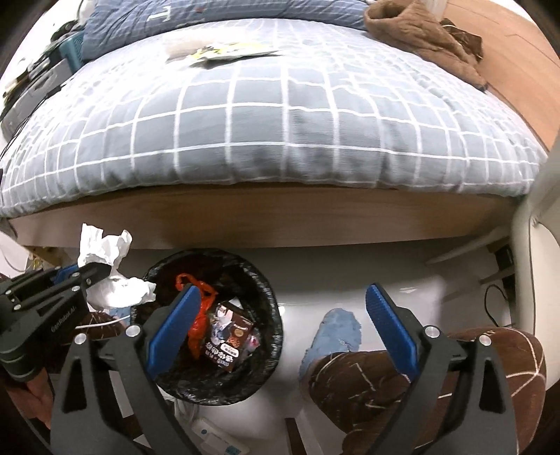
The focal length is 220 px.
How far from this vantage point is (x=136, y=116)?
6.13 inches

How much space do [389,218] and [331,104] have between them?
8.24 inches

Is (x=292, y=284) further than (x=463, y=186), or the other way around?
(x=292, y=284)

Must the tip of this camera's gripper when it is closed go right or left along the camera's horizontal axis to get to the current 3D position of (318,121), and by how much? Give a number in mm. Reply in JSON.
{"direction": "right", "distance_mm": 29}

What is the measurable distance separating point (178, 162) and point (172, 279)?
287mm

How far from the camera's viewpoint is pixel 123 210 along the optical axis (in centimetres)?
24.3

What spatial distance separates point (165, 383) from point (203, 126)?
0.380m

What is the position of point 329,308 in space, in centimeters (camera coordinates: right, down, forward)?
(12.3, 22.4, 56.3)

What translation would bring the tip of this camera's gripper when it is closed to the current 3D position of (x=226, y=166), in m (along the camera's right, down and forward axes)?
(-0.053, -0.090, 0.050)

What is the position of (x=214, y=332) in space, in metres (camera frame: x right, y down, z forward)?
(-0.159, 0.236, 0.430)

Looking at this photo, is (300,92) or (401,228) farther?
(401,228)

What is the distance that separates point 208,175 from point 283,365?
512 millimetres

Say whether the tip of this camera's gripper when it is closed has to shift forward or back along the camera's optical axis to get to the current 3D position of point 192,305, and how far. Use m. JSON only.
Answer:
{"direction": "back", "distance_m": 0.028}

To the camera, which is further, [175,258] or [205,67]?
[175,258]

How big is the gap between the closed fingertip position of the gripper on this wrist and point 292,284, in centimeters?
47.8

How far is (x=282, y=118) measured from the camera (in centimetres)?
17.0

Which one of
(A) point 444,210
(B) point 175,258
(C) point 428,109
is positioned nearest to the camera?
(C) point 428,109

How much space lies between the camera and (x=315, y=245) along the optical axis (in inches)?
15.00

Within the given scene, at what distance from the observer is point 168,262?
0.353 metres

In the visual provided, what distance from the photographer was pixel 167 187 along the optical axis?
0.225 m

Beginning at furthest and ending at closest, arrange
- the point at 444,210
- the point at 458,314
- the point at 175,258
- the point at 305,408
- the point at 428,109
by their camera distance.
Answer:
the point at 458,314 → the point at 305,408 → the point at 175,258 → the point at 444,210 → the point at 428,109

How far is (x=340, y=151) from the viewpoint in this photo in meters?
0.182

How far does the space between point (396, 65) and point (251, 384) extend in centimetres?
61.8

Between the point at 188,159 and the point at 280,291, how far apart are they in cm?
47.8

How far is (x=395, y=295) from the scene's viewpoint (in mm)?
590

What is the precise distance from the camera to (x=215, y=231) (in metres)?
0.318

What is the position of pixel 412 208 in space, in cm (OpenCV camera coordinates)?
(19.6, -3.1, 29.1)
